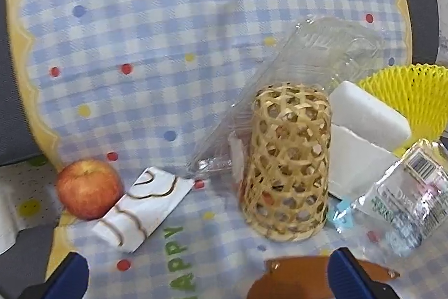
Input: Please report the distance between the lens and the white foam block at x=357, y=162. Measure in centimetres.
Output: 28.5 centimetres
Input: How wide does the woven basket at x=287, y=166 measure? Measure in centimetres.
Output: 7.2 centimetres
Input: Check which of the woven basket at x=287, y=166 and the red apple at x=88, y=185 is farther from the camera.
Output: The red apple
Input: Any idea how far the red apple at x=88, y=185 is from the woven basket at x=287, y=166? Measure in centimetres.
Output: 22.5 centimetres
